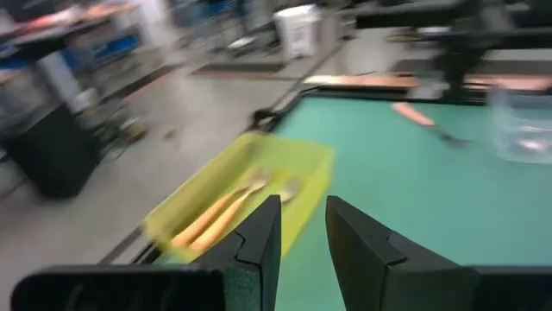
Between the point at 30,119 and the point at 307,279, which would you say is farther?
the point at 30,119

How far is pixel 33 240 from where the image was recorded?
5.846ft

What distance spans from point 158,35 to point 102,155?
119.40 inches

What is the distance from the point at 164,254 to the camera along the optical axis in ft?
1.355

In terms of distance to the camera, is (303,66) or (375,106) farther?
(303,66)

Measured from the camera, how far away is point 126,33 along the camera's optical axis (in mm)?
3987

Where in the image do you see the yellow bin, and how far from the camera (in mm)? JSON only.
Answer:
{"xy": [297, 168], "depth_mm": 505}

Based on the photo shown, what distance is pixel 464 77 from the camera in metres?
0.583

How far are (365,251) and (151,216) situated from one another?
1.252 ft

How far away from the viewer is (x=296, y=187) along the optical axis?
1.576 ft

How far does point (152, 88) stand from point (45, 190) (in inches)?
90.58

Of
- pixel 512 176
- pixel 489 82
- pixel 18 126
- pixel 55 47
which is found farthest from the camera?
pixel 55 47

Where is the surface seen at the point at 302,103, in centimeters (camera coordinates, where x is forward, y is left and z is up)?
(75.0, -6.4, 14.7)

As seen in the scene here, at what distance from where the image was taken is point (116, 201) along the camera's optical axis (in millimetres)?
1993

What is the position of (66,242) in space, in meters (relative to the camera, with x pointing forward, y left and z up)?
(1.726, 1.322, -0.525)

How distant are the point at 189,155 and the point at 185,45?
12.372ft

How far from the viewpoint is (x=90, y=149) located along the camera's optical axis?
2438mm

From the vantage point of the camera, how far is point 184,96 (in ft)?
11.563
